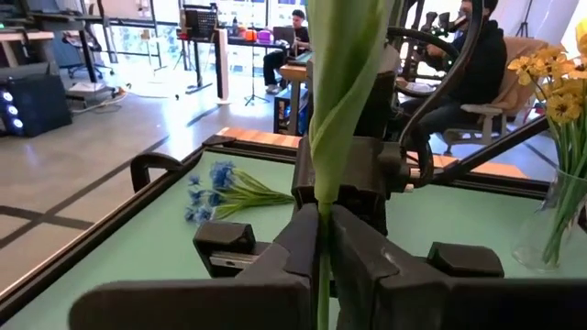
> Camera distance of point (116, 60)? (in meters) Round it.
4.3
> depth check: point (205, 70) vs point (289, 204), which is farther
point (205, 70)
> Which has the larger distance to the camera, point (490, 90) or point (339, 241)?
point (490, 90)
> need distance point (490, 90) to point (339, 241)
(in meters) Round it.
2.1
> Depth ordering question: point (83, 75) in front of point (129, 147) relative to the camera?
no
